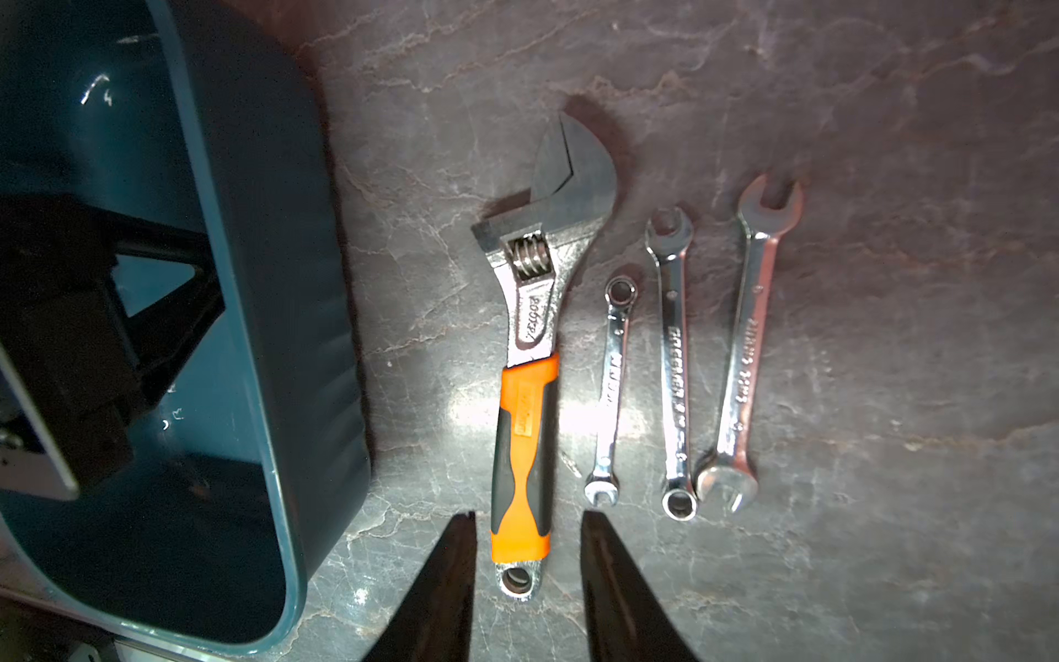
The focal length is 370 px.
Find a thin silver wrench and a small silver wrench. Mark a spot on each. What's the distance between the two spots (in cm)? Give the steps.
Thin silver wrench: at (670, 238), depth: about 13.7 cm
Small silver wrench: at (726, 470), depth: about 15.1 cm
Difference in the image plane: about 8.9 cm
Depth difference = 15.1 - 13.7 = 1.4 cm
Straight-line distance = sqrt(difference in the image plane^2 + depth difference^2) = sqrt(8.9^2 + 1.4^2) = 9.0 cm
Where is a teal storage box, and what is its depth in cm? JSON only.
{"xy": [160, 111], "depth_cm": 17.3}
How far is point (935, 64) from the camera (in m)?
0.112
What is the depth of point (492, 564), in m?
0.195
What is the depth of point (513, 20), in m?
0.135
